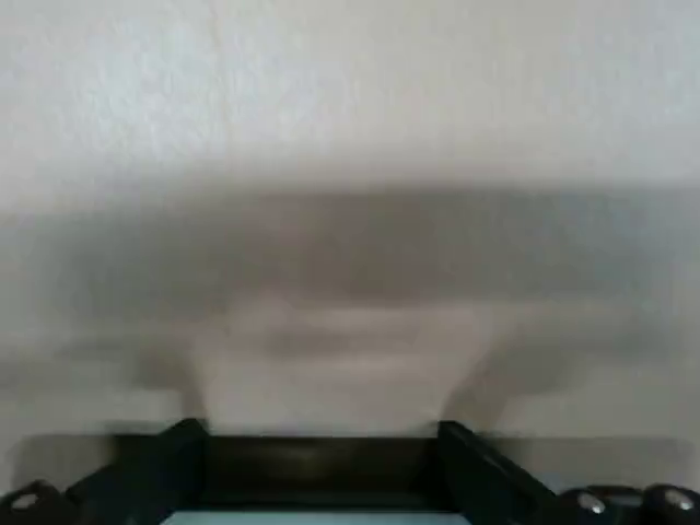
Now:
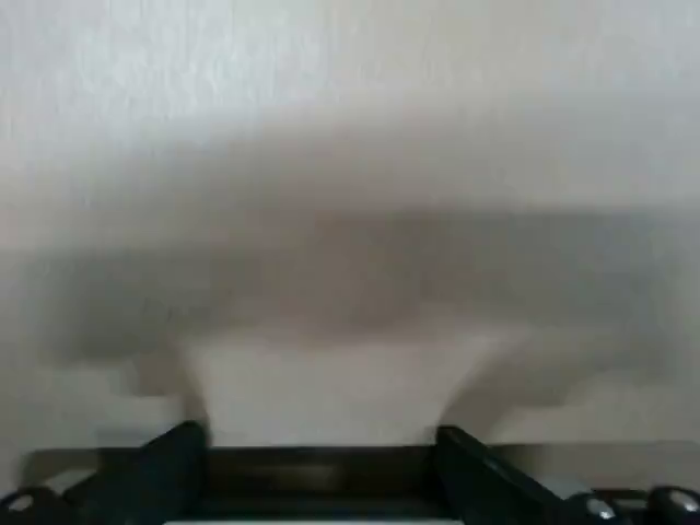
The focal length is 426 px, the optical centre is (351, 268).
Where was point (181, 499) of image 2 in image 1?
on the gripper
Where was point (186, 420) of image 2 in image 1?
on the gripper
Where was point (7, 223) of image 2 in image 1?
out of view
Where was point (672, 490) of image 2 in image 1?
on the gripper
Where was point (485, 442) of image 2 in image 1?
on the gripper
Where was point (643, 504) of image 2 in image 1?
on the gripper
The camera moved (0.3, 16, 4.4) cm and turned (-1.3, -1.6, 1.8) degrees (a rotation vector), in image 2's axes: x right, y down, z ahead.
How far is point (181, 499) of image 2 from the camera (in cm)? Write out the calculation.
Match in image 1: it moves with the camera, so can't triangulate
Estimated depth ≈ 12.2 cm
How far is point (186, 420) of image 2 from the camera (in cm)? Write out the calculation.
Match in image 1: it moves with the camera, so can't triangulate
Estimated depth ≈ 12.9 cm
